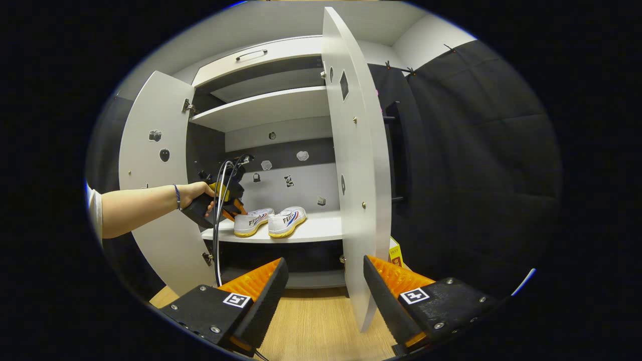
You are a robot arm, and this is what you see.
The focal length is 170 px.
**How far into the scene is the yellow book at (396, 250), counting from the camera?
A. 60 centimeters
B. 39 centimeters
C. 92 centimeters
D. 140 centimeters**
B

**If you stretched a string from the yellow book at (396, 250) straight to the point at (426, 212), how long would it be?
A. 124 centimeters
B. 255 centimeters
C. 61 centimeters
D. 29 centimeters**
C

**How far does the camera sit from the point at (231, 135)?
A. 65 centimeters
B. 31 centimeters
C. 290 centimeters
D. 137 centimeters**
A

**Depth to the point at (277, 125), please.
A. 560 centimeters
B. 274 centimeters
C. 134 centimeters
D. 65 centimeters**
D

